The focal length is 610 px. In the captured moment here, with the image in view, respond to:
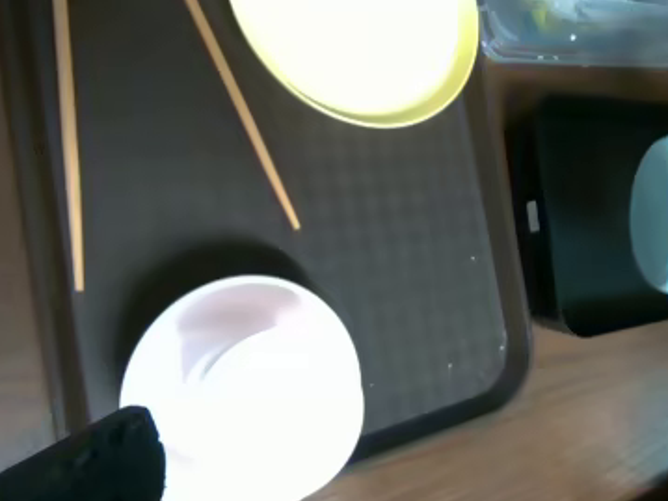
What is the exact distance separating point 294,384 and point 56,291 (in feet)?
0.430

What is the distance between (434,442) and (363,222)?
6.12 inches

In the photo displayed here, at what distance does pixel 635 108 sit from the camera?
1.644 ft

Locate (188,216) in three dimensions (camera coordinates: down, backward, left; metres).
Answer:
(-0.019, -0.358, 0.080)

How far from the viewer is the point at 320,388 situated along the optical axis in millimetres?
346

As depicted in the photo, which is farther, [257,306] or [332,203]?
[332,203]

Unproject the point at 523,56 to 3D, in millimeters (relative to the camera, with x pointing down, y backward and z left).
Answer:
(-158, -471, -155)

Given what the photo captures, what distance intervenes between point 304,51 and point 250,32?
0.037m

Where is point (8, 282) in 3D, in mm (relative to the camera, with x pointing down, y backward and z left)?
(15, -323, 156)

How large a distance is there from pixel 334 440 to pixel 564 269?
243 millimetres

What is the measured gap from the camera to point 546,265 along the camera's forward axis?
43.7 cm

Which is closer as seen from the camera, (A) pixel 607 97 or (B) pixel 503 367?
(B) pixel 503 367

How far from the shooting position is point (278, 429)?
1.160 feet

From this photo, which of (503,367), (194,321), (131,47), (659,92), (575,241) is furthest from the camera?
(659,92)

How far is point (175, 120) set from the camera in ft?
1.181

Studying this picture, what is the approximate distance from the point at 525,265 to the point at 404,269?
10.6 centimetres

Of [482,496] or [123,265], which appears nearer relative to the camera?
[123,265]

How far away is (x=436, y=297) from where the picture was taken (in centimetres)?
41.7

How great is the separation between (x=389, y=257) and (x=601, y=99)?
9.69 inches

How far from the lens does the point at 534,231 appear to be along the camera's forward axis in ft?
1.446

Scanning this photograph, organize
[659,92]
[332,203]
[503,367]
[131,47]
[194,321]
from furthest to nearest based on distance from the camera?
[659,92] > [503,367] > [332,203] > [131,47] > [194,321]

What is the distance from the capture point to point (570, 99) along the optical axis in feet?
1.547

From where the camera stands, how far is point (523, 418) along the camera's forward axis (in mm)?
439
